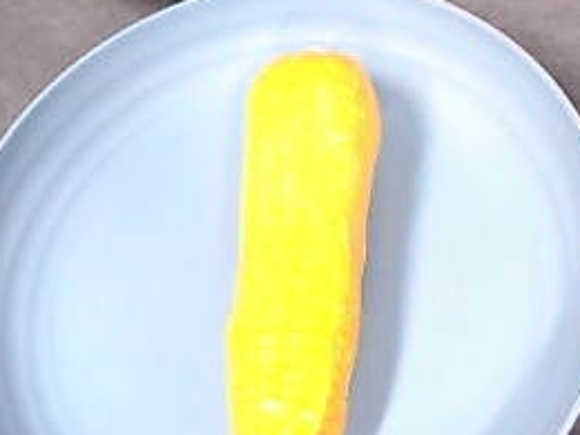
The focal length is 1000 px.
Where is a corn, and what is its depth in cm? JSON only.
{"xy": [315, 126], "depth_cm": 28.4}
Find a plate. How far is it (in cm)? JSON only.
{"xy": [88, 279], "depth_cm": 32.6}
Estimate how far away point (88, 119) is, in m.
0.341
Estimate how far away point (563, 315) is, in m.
0.275
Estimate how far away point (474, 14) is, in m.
0.331
